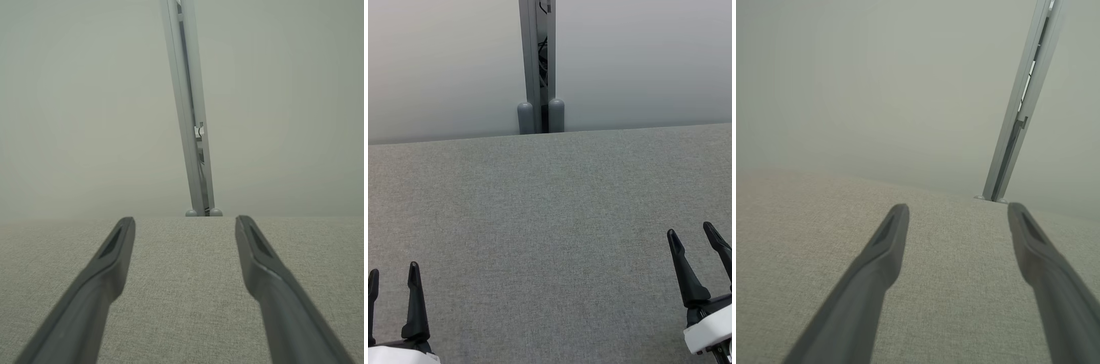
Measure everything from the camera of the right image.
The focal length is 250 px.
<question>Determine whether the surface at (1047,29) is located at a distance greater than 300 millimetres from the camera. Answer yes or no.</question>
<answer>Yes.</answer>
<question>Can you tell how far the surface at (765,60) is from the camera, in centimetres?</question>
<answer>~69.9 centimetres.</answer>
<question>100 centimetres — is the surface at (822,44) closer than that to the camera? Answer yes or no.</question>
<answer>Yes.</answer>
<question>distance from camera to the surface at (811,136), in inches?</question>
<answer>~30.1 inches.</answer>
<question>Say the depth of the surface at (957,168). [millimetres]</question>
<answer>~725 millimetres.</answer>
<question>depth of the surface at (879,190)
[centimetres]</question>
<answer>~43.8 centimetres.</answer>
